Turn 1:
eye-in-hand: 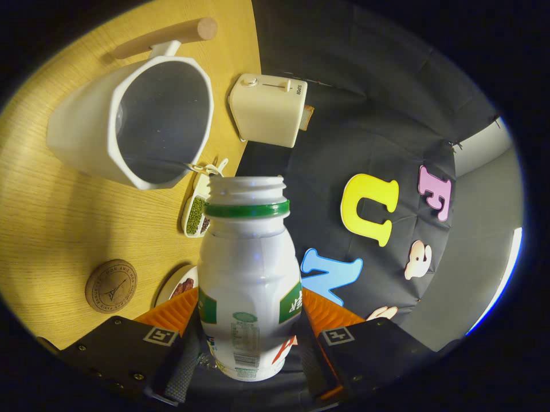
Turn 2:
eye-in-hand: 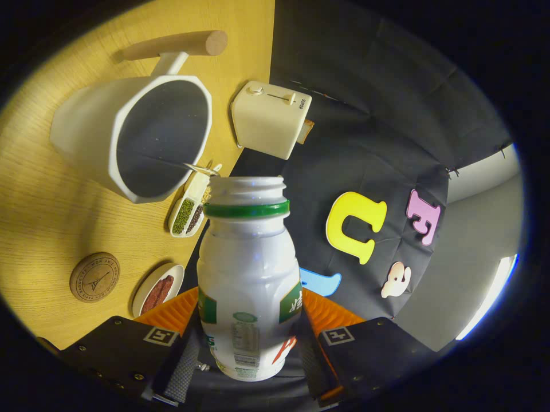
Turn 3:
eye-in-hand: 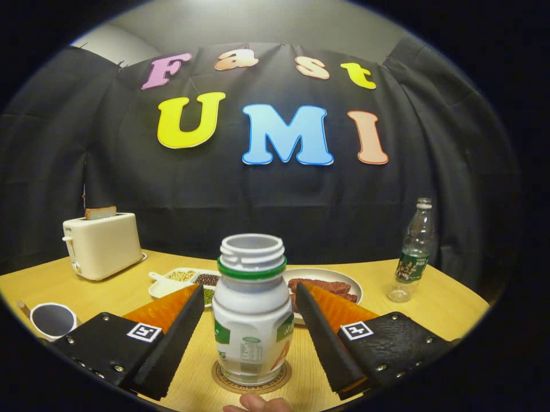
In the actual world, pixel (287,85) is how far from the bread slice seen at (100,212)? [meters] 0.917 metres
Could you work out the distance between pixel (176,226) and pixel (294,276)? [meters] 0.558 metres
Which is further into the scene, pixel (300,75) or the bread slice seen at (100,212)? pixel (300,75)
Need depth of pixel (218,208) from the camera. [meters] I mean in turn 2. 0.082 metres
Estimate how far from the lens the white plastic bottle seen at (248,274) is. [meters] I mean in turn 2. 0.078 metres
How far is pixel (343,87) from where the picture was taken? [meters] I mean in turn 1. 0.902 metres
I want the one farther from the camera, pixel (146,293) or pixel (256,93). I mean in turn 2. pixel (256,93)
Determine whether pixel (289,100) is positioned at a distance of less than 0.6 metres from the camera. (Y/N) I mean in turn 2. Y
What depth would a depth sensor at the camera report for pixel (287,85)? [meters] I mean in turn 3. 0.688 metres
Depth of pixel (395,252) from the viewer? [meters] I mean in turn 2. 0.865 metres
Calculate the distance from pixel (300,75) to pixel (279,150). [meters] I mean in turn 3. 0.484 metres
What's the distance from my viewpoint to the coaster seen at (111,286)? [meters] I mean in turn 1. 0.155 metres
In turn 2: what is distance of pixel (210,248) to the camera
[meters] 0.085 metres
